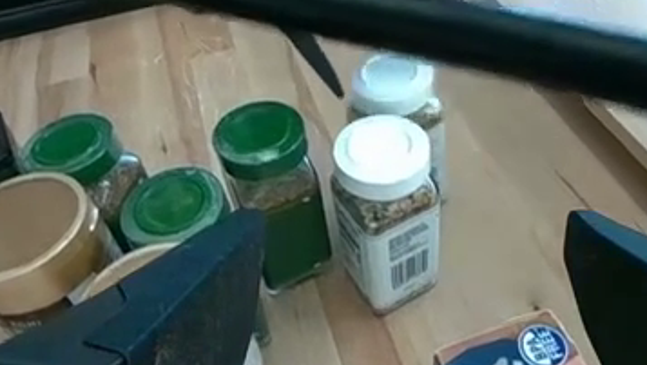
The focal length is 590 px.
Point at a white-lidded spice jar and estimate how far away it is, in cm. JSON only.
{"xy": [385, 197], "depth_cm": 25.5}
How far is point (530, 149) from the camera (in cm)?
40.6
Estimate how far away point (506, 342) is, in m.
0.24
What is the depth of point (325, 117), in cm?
44.8
